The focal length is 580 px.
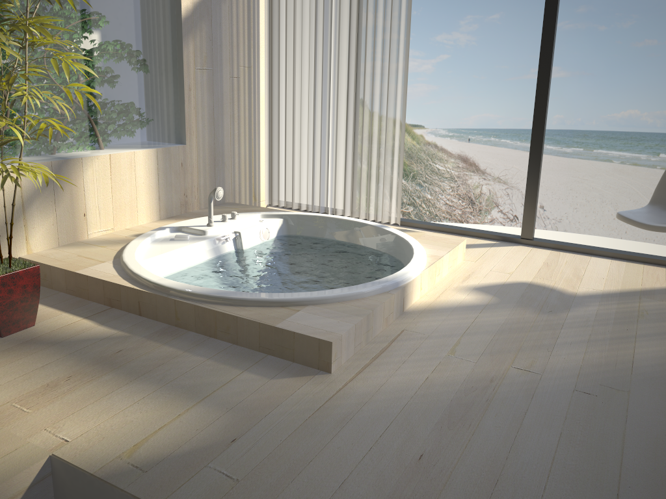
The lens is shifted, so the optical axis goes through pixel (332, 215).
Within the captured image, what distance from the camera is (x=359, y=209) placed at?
4237 mm

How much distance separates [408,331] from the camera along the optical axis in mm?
2461

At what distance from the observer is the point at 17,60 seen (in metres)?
2.32

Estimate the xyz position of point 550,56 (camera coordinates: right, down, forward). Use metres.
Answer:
(1.34, -0.97, 3.54)

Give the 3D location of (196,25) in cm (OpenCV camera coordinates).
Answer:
(-90, -125, 379)

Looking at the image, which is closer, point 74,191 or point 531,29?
point 74,191

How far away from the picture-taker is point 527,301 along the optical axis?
2.83 m

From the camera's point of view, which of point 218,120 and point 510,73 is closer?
point 218,120

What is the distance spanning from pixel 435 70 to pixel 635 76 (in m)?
4.21

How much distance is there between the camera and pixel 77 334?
7.69 ft

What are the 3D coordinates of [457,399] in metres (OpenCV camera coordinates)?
(0.42, 0.62, 1.94)

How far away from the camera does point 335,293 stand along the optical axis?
2.44m

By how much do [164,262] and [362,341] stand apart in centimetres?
126

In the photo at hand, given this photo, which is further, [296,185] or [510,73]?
[510,73]

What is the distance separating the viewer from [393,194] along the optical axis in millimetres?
4108

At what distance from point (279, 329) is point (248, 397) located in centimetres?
32

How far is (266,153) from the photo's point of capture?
4585mm

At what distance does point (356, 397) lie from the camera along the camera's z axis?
76.2 inches

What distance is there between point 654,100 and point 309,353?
41.1 feet

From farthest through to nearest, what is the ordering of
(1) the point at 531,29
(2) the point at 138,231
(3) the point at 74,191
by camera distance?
(1) the point at 531,29
(2) the point at 138,231
(3) the point at 74,191

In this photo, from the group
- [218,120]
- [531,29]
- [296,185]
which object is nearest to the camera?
[218,120]

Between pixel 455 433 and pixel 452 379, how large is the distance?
0.33 m

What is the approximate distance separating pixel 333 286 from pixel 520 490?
4.99 ft
